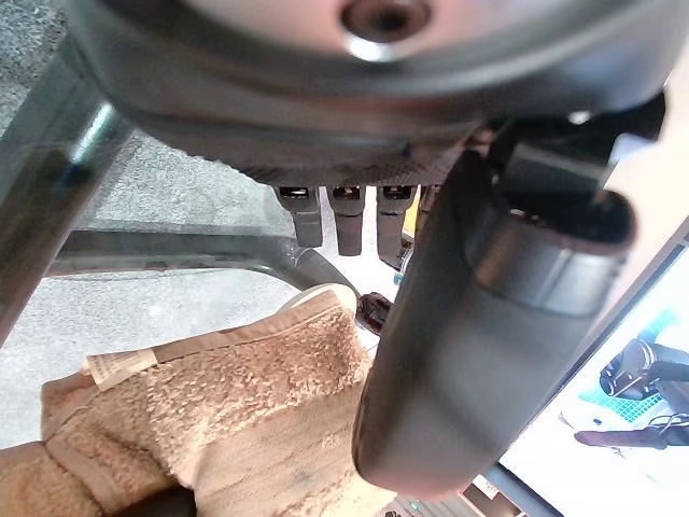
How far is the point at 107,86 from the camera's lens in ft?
0.17

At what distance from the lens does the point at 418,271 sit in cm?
6.7

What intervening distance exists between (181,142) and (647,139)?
0.08 meters

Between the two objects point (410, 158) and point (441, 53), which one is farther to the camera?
point (410, 158)

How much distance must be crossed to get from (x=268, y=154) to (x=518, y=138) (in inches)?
1.85

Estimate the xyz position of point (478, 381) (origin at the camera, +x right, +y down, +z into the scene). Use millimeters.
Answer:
(23, 22, 65)

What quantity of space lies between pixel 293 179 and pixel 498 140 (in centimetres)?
4.9

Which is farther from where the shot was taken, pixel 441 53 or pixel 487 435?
pixel 487 435

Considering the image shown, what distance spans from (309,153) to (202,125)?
0.064ft

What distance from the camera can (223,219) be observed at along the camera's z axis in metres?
0.63

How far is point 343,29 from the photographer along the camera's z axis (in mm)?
43

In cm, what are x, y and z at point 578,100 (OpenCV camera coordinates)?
(3.2, -2.5, 4.8)

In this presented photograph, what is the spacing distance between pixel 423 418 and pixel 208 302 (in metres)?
0.75

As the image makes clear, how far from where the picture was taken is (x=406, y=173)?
7.6 centimetres

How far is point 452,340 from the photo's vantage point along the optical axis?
0.201ft

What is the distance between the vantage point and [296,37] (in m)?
0.04

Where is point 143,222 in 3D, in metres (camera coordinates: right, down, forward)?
(-0.359, -0.081, 0.536)

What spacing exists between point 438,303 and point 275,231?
2.324 feet

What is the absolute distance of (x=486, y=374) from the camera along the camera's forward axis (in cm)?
6.3

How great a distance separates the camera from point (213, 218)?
617 millimetres

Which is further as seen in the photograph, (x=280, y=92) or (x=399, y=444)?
(x=399, y=444)
